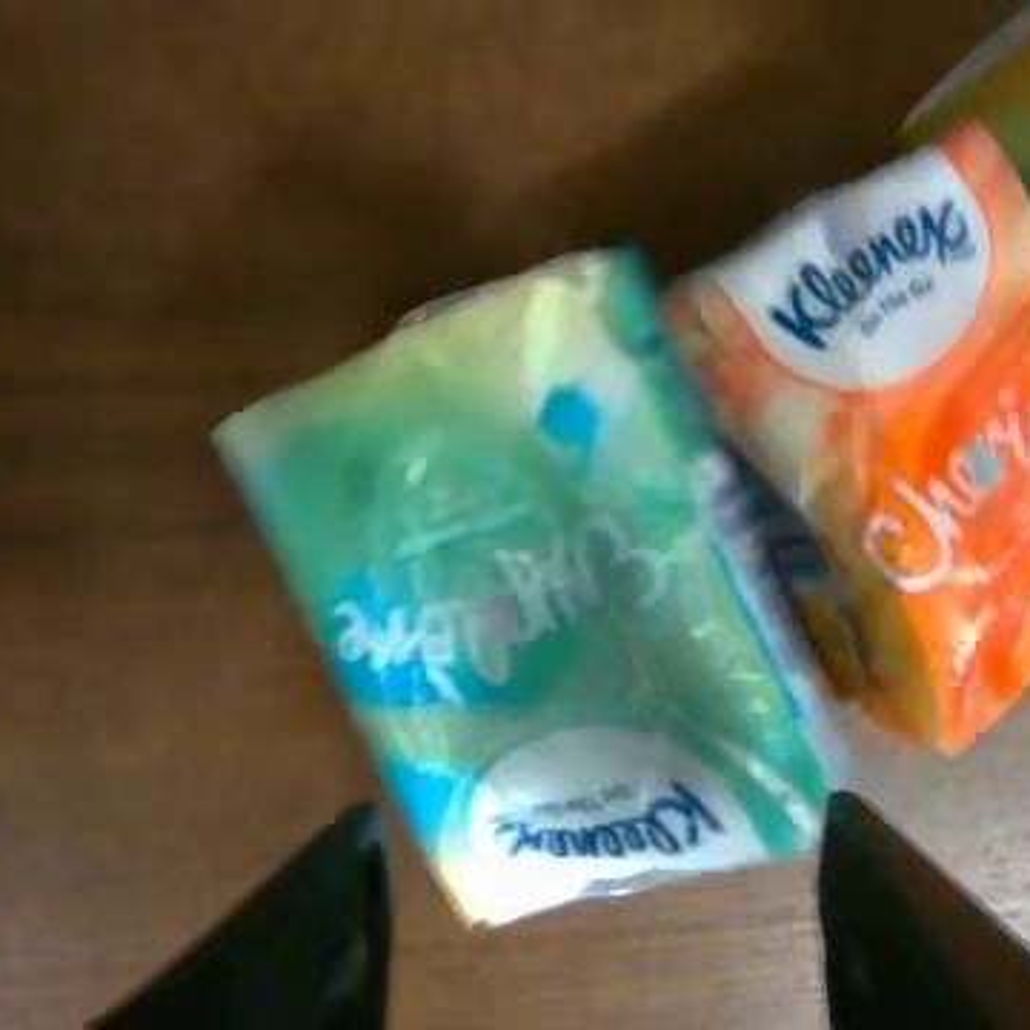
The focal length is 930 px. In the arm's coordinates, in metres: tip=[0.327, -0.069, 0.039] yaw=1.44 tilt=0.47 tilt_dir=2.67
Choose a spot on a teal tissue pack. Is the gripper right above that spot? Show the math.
Teal tissue pack: at (527, 613)
Spot straight below the gripper: (572, 785)
Offset right in the image ≈ -0.006 m
Offset up in the image ≈ 0.021 m
Image right, in the arm's axes = (cos(yaw), sin(yaw)) = (cos(1.44), sin(1.44)) = (0.130, 0.991)
Image up, in the arm's axes = (-sin(yaw), cos(yaw)) = (-0.991, 0.130)
Move = offset right * image right + offset up * image up = -0.006 * (0.130, 0.991) + 0.021 * (-0.991, 0.130) = (-0.022, -0.003) m
Goal = tip + move = (0.327, -0.069) + (-0.022, -0.003) = (0.305, -0.072) m
Length of the move = sqrt((-0.022)^2 + (-0.003)^2) = 0.022 m
Lined up (within 0.02 m)? 0.022 >= 0.02, so no
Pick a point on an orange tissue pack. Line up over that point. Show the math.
Orange tissue pack: at (954, 462)
Spot straight below the gripper: (572, 785)
Offset right in the image ≈ 0.051 m
Offset up in the image ≈ 0.042 m
Image right, in the arm's axes = (cos(yaw), sin(yaw)) = (cos(1.44), sin(1.44)) = (0.130, 0.991)
Image up, in the arm's axes = (-sin(yaw), cos(yaw)) = (-0.991, 0.130)
Move = offset right * image right + offset up * image up = 0.051 * (0.130, 0.991) + 0.042 * (-0.991, 0.130) = (-0.035, 0.056) m
Goal = tip + move = (0.327, -0.069) + (-0.035, 0.056) = (0.292, -0.013) m
Length of the move = sqrt((-0.035)^2 + 0.056^2) = 0.066 m
Lined up to begin with (within 0.02 m)? 0.066 >= 0.02, so no
